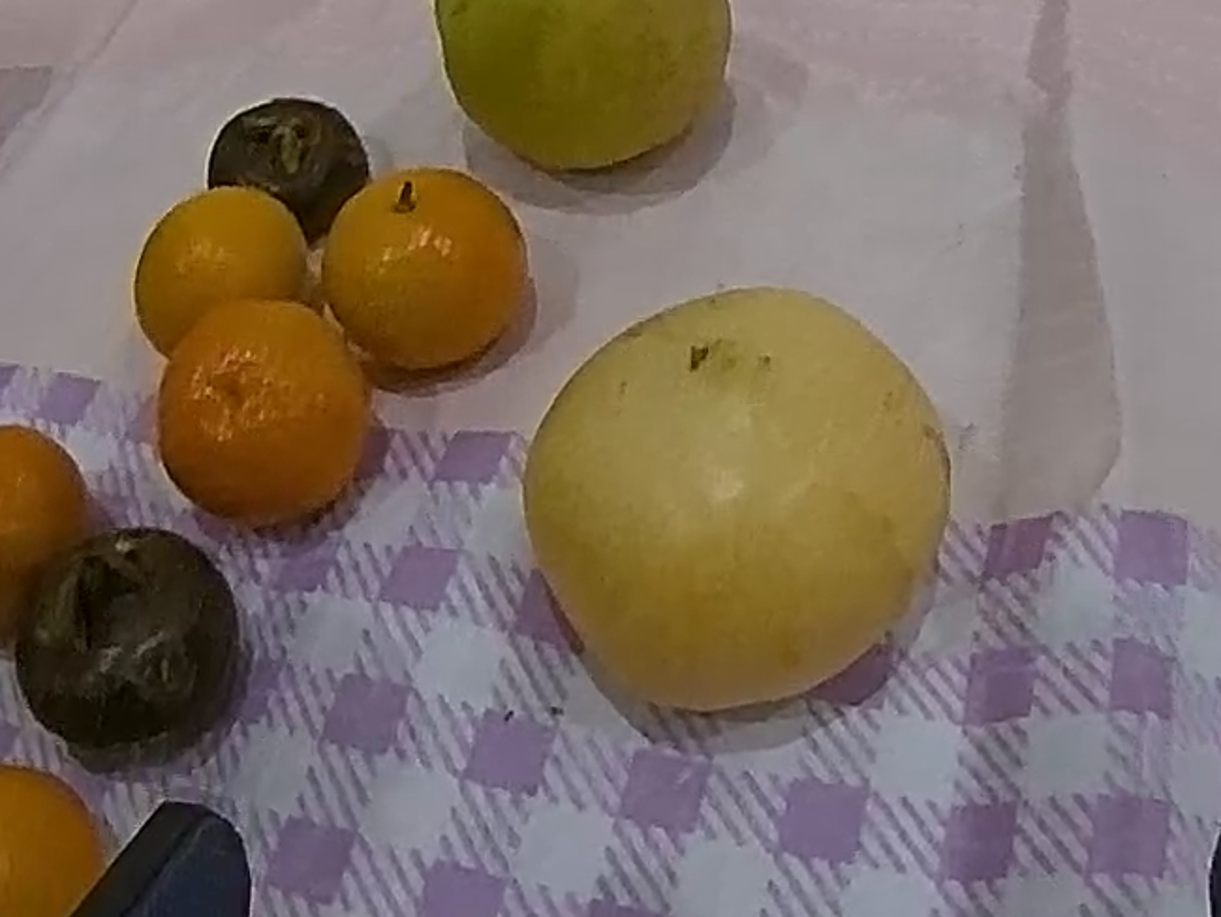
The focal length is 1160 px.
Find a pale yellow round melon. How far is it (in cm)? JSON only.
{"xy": [735, 487], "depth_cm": 15.7}
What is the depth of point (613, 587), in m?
0.16
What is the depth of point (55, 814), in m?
0.15
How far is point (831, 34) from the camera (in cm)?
28.7
